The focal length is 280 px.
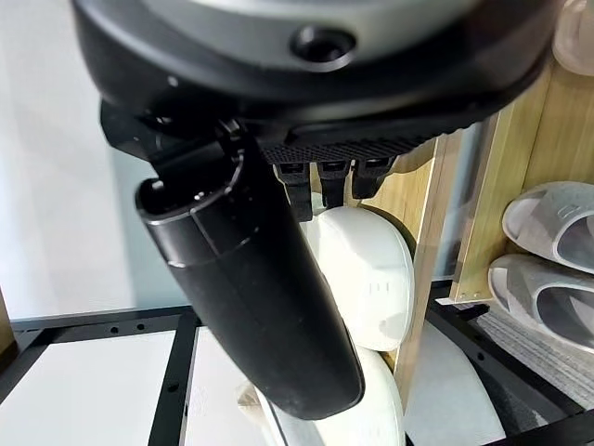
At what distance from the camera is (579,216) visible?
0.317 meters

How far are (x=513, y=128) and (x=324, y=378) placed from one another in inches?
19.29

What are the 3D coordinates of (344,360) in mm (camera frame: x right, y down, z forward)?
(13, 33, 73)

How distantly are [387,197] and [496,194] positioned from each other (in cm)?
36.2

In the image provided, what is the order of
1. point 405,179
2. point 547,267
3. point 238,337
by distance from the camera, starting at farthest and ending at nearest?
point 547,267 > point 405,179 > point 238,337

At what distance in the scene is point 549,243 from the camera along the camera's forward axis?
34.7cm

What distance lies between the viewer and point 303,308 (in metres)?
0.061

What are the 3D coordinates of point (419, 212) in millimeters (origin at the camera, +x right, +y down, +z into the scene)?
(68, -11, 150)

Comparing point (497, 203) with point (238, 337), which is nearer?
point (238, 337)

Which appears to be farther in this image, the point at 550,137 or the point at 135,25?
the point at 550,137

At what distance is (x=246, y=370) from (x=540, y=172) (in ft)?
1.663

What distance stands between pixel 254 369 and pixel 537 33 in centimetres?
8.3

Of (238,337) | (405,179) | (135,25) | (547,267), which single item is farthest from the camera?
(547,267)

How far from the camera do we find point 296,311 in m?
0.060

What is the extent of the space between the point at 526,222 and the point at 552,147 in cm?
11.4

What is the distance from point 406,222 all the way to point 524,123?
38.8 cm

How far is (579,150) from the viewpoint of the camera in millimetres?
357

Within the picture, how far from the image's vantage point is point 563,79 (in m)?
0.365

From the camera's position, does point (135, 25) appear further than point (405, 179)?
No

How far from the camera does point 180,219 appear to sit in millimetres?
48

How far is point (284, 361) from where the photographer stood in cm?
6.5

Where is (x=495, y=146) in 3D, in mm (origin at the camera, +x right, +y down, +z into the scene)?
(296, -129, 409)

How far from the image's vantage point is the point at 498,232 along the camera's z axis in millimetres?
441
